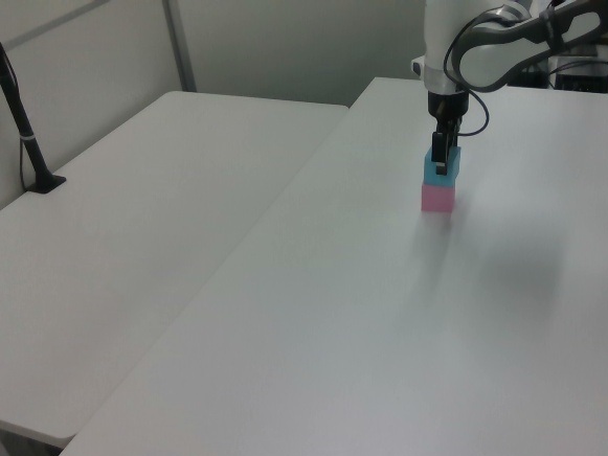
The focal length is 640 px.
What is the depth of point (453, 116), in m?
1.17
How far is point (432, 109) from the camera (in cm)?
118.3
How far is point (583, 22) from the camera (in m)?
0.90
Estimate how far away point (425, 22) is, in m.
1.08
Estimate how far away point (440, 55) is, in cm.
109.6
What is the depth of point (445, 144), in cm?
117.7
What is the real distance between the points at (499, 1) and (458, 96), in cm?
17.5
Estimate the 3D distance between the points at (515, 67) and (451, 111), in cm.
20.4
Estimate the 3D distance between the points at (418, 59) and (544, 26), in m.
0.30
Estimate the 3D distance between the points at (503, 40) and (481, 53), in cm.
3.7
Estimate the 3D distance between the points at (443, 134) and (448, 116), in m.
0.04
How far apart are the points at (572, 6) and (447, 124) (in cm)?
33.0
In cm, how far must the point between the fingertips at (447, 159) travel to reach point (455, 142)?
4.6
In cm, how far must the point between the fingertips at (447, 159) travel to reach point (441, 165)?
6.1
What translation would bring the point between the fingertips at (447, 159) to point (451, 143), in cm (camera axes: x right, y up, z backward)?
-0.5, 1.9, 7.5
